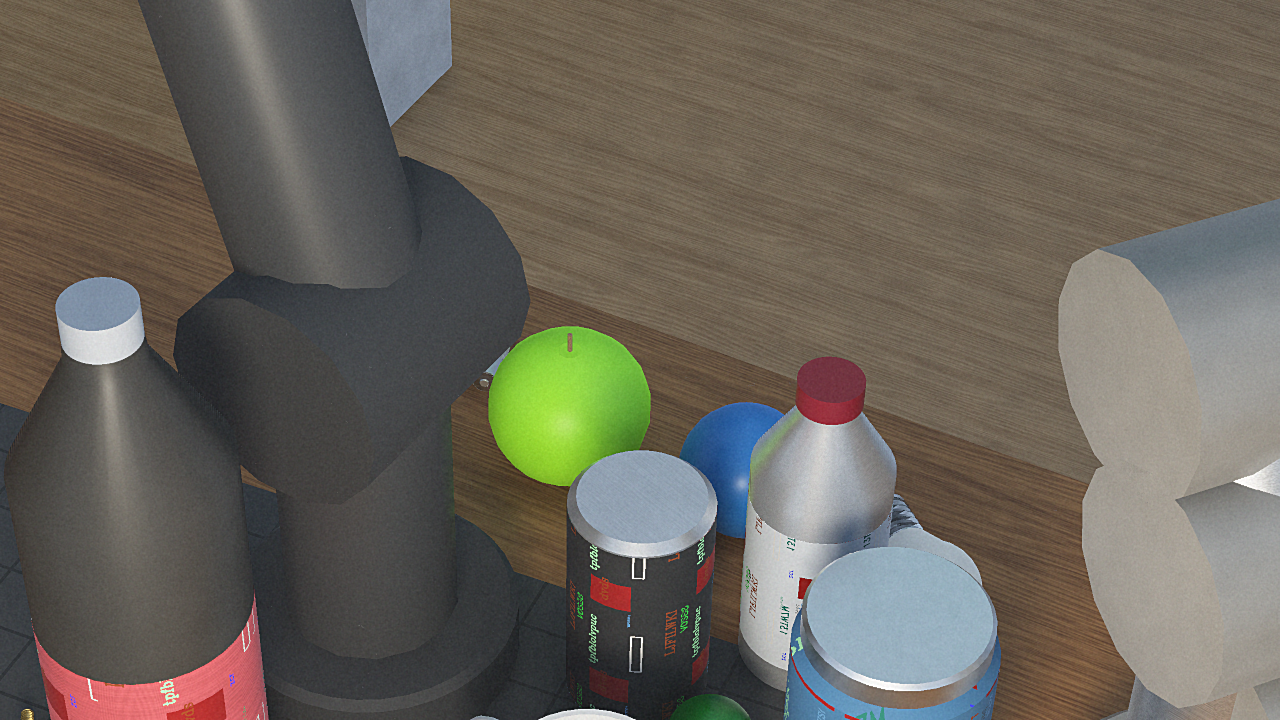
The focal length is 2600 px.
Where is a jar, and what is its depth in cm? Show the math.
Location: (893, 641)
Edge pixels: (791, 633), (996, 633)
Size in pixels = 996 − 791 = 205 px
True size ≈ 8.6 cm
Depth = focal length × true size ÷ size in pixels = 2600 × 8.6 ÷ 205 = 109.1 cm
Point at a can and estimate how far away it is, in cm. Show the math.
Location: (639, 584)
Edge pixels: (566, 582), (712, 587)
Size in pixels = √((712 − 566)² + (587 − 582)²) = 146 px
True size ≈ 6.5 cm
Depth = focal length × true size ÷ size in pixels = 2600 × 6.5 ÷ 146 = 115.8 cm
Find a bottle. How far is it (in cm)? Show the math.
Location: (133, 529)
Edge pixels: (12, 517), (242, 491)
Size in pixels = √((242 − 12)² + (517 − 491)²) = 231 px
True size ≈ 8.5 cm
Depth = focal length × true size ÷ size in pixels = 2600 × 8.5 ÷ 231 = 95.7 cm
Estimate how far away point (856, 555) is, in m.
1.103
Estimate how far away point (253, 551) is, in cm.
122.7
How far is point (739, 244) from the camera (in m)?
2.631
